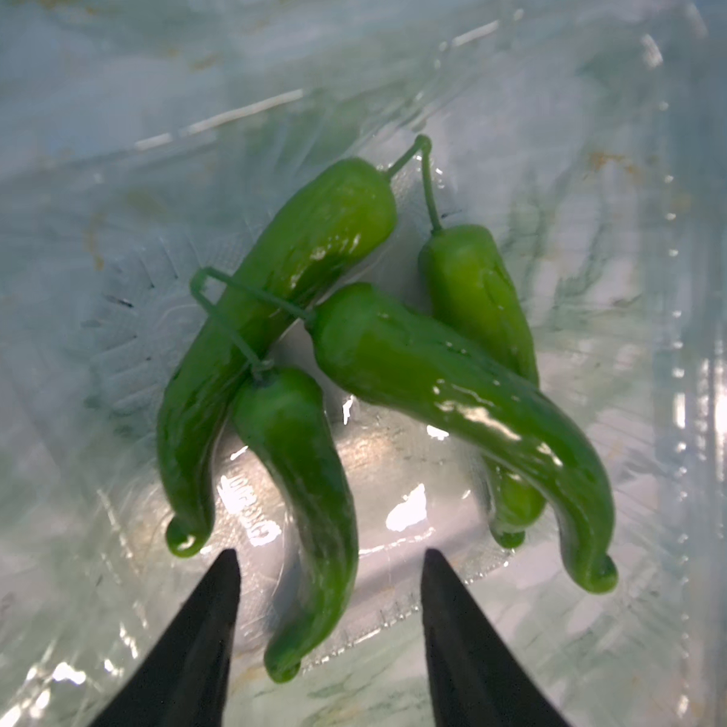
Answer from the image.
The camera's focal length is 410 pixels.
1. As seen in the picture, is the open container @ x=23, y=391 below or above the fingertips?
Above.
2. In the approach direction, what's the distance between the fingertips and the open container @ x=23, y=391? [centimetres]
About 2.0cm.
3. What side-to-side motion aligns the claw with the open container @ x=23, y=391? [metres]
0.071m to the left.
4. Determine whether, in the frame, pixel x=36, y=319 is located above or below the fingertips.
Above.
